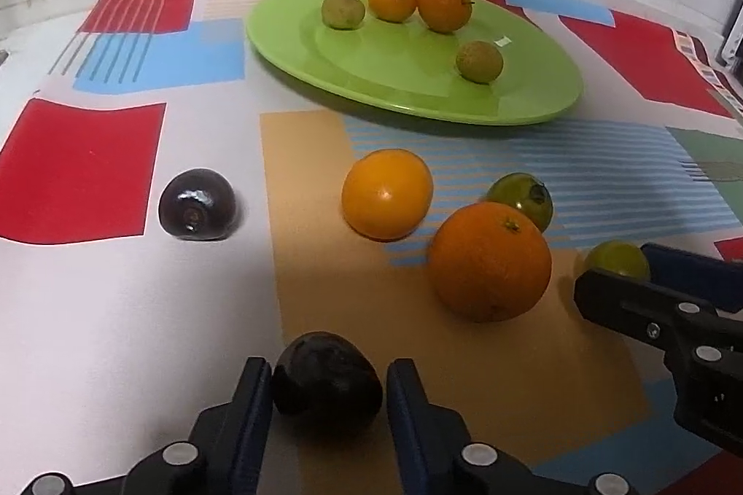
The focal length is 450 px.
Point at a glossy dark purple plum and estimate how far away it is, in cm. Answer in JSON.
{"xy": [197, 204], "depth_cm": 14.7}
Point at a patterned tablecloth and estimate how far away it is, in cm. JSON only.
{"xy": [64, 317], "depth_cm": 13.5}
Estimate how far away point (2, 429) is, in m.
0.106
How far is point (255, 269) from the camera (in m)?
0.155
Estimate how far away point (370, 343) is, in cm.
13.9
